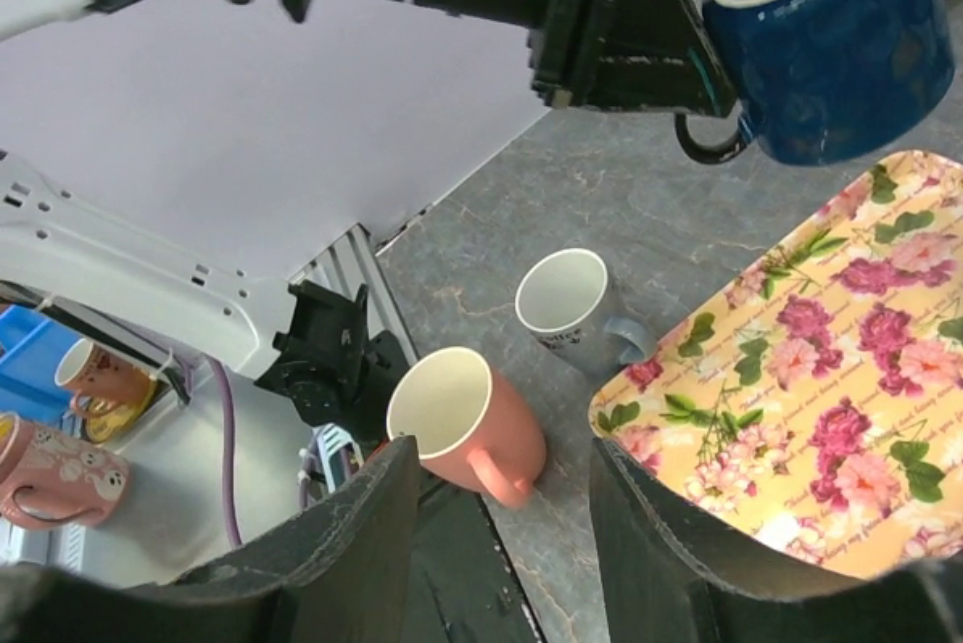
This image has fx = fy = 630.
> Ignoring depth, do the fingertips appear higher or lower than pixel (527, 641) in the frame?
Higher.
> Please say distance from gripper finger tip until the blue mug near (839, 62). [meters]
0.220 m.
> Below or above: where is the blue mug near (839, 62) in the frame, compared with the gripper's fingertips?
Above.
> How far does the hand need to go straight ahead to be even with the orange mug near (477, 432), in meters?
0.136 m.
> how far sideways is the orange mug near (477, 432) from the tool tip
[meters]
Left by 0.018 m.
